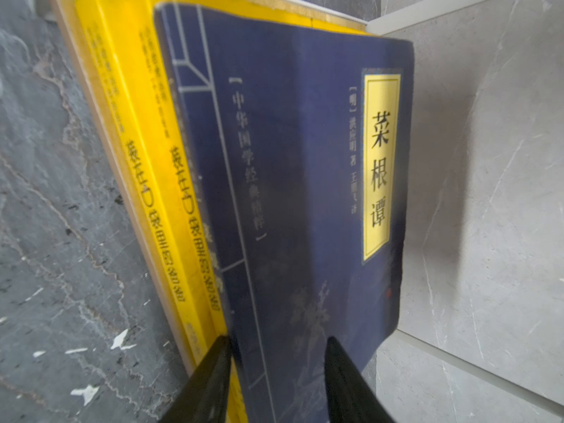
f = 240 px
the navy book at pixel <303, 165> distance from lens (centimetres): 9.4
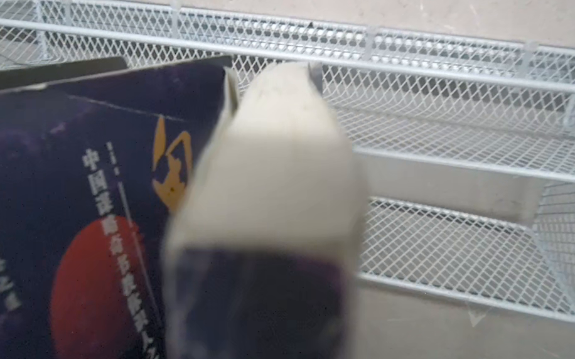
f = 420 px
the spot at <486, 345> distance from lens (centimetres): 40.6
